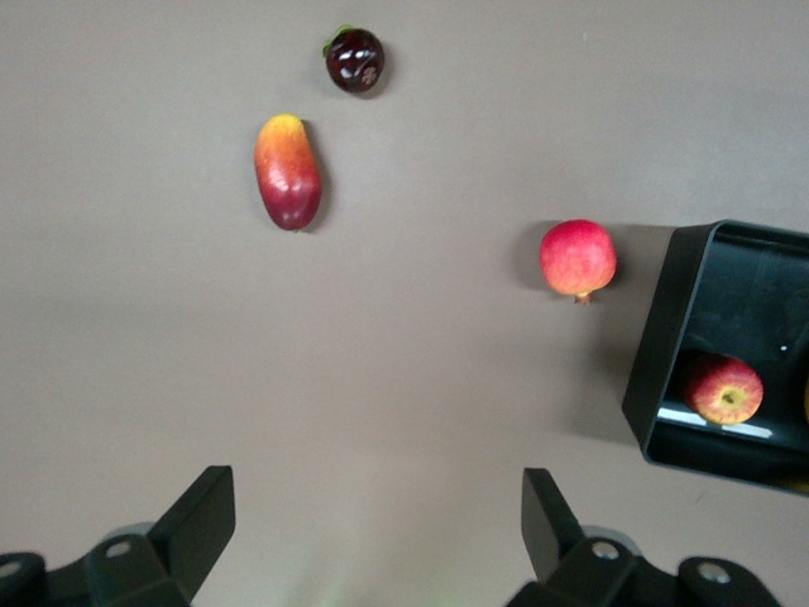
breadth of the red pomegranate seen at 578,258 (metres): 0.08
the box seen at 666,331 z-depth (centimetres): 49
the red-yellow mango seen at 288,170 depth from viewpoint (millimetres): 507
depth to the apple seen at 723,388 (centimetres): 49
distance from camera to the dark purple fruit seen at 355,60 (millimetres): 482
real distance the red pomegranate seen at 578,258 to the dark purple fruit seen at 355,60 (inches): 12
